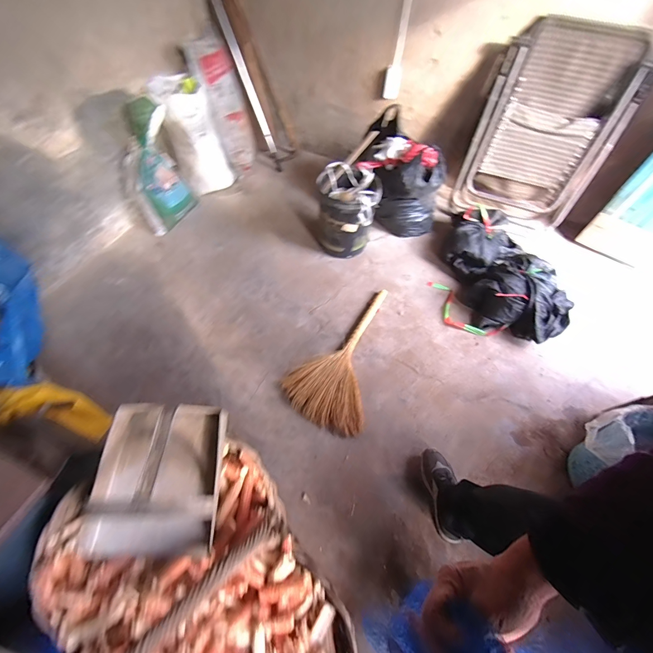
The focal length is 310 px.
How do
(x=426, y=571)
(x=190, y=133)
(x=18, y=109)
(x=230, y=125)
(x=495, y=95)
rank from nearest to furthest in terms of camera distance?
(x=426, y=571) < (x=18, y=109) < (x=495, y=95) < (x=190, y=133) < (x=230, y=125)

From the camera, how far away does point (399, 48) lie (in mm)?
1666

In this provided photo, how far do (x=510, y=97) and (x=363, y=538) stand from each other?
207.8 centimetres

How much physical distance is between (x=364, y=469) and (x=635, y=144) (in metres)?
1.983

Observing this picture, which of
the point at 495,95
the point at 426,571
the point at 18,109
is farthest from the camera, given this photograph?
the point at 495,95

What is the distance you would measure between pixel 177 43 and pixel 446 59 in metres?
1.465

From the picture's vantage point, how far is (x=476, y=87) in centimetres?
162.6

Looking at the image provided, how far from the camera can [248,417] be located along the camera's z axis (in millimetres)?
1264

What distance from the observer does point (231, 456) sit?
2.778ft

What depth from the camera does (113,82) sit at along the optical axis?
1.551m

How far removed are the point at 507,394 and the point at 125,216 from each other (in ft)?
7.225

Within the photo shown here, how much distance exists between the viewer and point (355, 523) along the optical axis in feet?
3.522

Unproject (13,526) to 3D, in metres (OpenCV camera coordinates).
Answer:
(-0.608, 0.389, 0.608)

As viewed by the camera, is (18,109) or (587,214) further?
(587,214)

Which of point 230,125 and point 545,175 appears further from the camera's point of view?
point 230,125

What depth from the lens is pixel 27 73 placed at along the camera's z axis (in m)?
1.224

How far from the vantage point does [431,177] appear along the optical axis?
155.8 centimetres

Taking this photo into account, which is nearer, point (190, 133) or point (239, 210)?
point (190, 133)

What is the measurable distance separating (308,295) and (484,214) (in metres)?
1.069

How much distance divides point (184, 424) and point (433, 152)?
1.584 m

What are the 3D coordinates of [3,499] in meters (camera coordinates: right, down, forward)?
(-0.666, 0.356, 0.645)

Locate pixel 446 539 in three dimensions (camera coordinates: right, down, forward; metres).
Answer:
(0.398, 0.710, 1.040)

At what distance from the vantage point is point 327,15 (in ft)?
5.496
